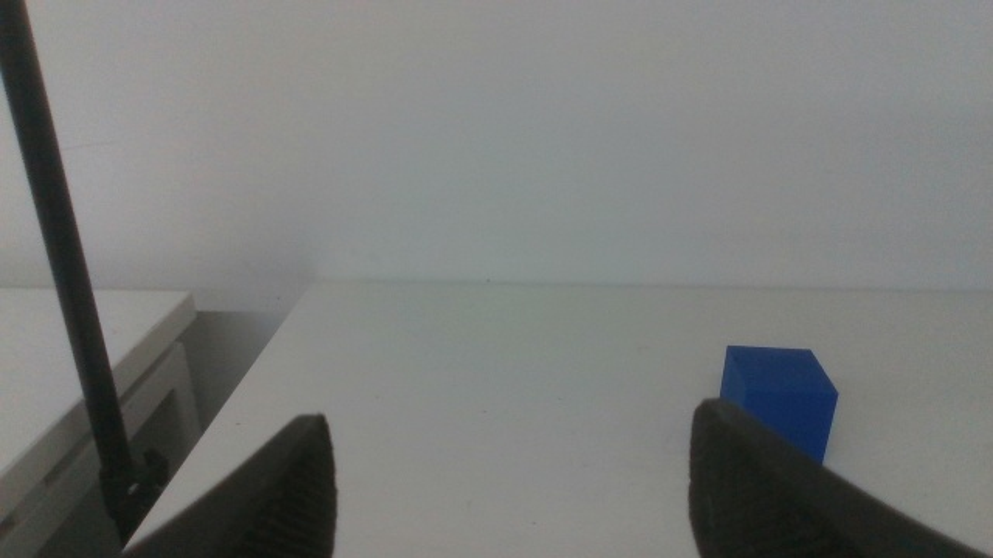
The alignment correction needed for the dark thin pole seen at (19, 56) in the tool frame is 10.5 inches to the left and 1.6 inches up.
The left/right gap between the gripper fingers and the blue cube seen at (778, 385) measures 6.0 inches to the right.
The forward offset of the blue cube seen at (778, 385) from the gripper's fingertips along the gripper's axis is 9.4 inches.
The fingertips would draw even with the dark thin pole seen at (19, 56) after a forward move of 12.3 inches.
